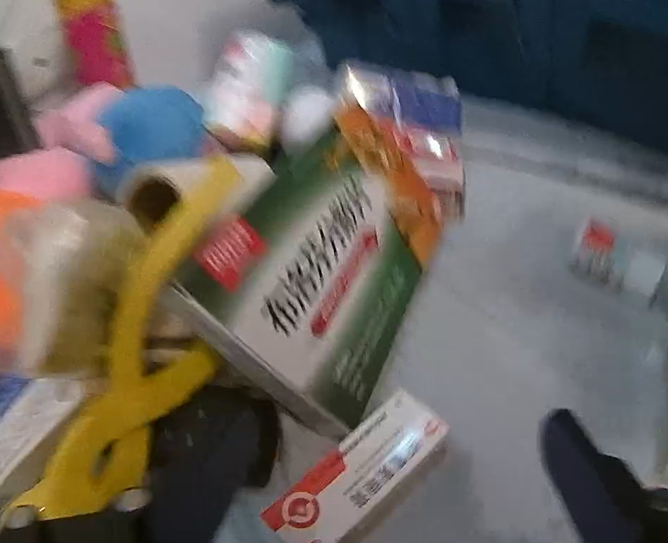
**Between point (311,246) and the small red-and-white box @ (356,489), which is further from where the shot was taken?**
Point (311,246).

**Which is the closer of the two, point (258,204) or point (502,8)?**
Point (258,204).

